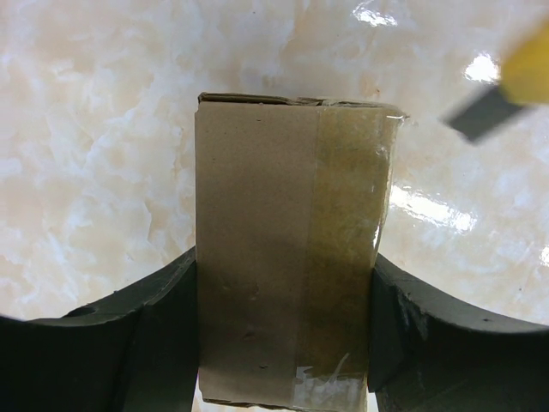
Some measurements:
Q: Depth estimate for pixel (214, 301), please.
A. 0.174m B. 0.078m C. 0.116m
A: C
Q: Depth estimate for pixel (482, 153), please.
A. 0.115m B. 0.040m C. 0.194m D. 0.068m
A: C
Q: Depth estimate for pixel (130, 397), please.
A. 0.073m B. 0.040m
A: A
